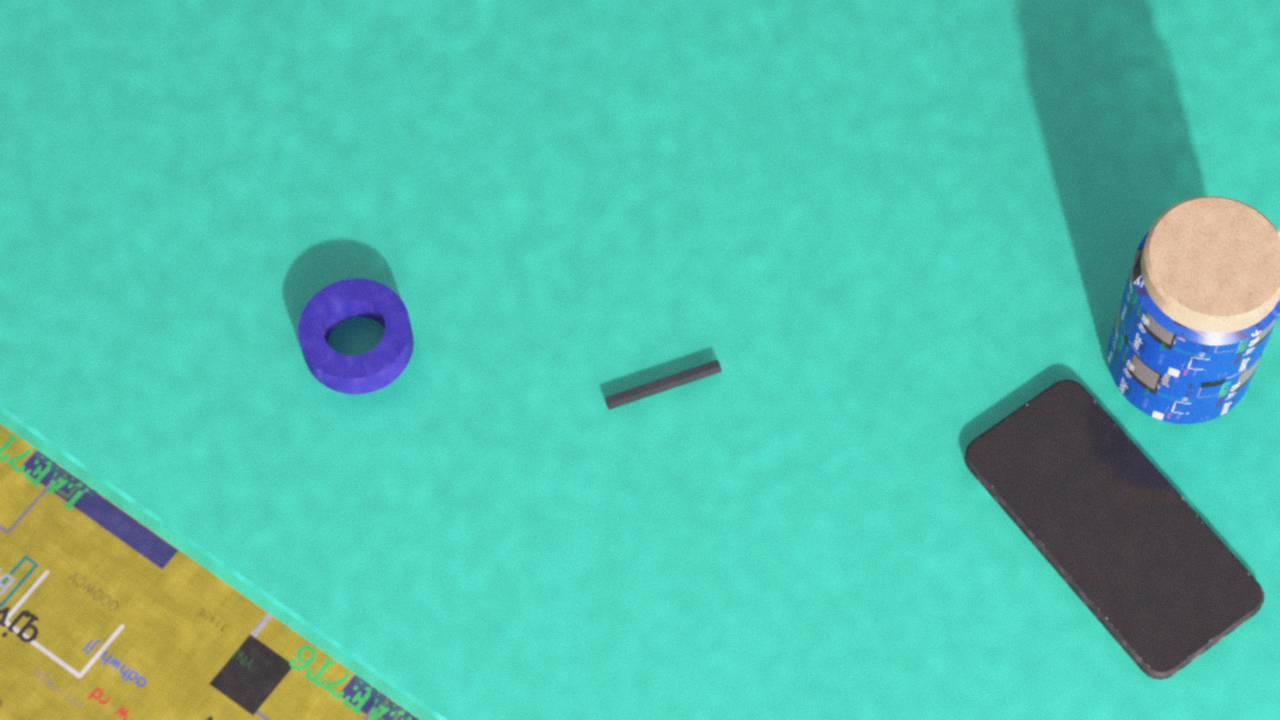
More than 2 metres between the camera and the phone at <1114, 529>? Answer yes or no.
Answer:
No
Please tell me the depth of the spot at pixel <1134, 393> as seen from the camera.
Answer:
Roughly 1.35 metres
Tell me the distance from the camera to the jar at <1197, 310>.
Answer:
Roughly 1.26 metres
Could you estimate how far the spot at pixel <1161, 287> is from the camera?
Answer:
Roughly 1.26 metres
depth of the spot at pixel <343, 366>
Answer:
Roughly 1.36 metres
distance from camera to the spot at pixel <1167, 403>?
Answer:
Roughly 1.34 metres
